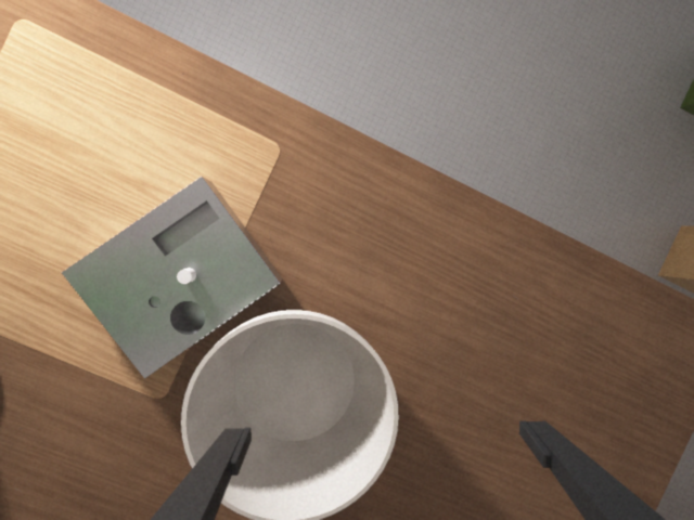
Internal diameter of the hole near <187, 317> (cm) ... 3 cm
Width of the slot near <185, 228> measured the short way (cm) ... 2 cm
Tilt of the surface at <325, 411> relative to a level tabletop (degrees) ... 0°
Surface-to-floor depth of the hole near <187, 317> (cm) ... 4 cm
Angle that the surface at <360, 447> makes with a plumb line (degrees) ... 14°
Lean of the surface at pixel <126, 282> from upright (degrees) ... 90°
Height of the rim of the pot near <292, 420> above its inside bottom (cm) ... 9 cm
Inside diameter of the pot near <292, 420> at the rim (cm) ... 16 cm
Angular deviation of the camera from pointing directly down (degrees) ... 6°
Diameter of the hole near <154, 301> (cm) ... 1 cm
